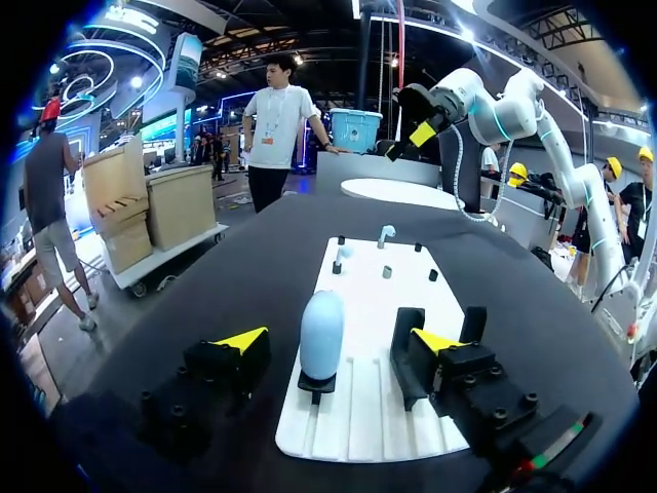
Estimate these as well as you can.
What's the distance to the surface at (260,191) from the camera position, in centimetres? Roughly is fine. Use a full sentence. The range from the camera to the surface at (260,191) is 143 cm.
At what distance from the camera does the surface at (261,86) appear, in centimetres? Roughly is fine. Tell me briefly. The surface at (261,86) is at a depth of 466 cm.
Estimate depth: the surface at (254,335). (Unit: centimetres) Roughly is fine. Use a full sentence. The surface at (254,335) has a depth from the camera of 9 cm.
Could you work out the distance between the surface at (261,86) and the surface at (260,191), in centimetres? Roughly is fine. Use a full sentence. The surface at (261,86) and the surface at (260,191) are 570 cm apart.
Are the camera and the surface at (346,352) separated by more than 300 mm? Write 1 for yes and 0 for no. 0
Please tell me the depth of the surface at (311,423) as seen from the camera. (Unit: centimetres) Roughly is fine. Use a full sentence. The surface at (311,423) has a depth from the camera of 9 cm.
